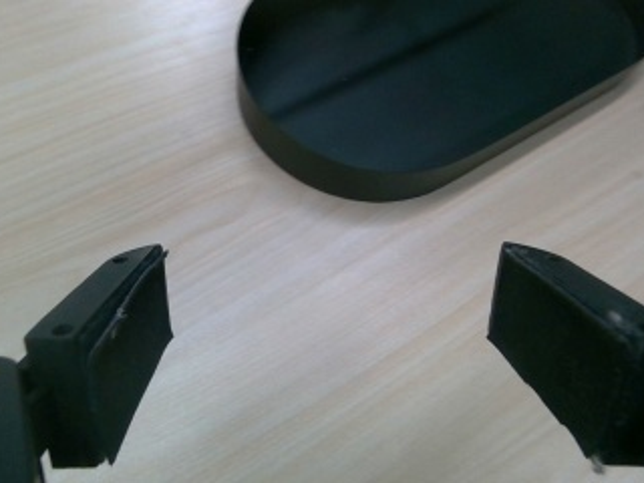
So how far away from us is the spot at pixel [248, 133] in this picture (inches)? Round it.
9 inches

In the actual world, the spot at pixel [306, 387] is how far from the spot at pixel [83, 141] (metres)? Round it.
0.17 metres

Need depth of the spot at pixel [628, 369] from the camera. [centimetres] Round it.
7 centimetres

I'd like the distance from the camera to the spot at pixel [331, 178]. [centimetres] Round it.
22 centimetres

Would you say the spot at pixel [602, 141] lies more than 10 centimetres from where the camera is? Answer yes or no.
yes

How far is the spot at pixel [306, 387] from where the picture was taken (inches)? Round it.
7 inches

